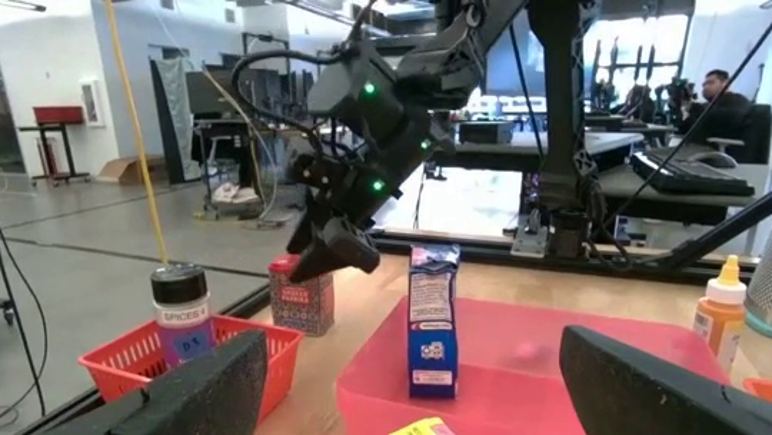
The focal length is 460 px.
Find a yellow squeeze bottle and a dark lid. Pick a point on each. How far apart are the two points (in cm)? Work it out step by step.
Yellow squeeze bottle: pixel (722, 309), depth: about 39.4 cm
Dark lid: pixel (179, 279), depth: about 37.7 cm
Gap in the image plane: about 46.0 cm
Depth gap = 39.4 - 37.7 = 1.7 cm
Distance = sqrt(gap in the image plane^2 + depth gap^2) = sqrt(46.0^2 + 1.7^2) = 46.0 cm
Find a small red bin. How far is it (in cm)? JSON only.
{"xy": [125, 352], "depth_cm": 40.1}
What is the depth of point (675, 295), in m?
0.617
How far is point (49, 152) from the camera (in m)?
5.700
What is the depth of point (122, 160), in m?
5.806
